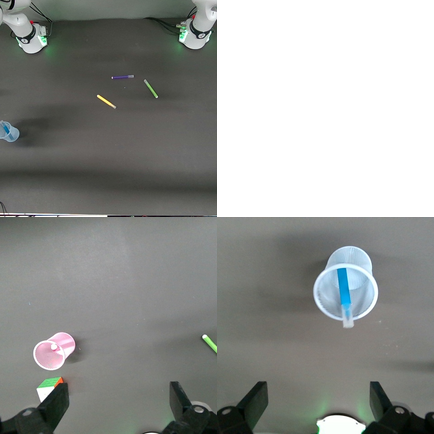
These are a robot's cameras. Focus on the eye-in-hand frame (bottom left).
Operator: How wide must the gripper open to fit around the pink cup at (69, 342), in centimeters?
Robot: 8.3 centimeters.
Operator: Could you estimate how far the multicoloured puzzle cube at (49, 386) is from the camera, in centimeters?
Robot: 56.2 centimeters.
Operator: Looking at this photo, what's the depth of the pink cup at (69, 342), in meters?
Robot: 0.553 meters.
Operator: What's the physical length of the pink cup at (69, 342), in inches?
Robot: 4.9 inches.
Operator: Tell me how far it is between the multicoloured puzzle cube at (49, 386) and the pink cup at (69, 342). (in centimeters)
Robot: 16.0 centimeters.
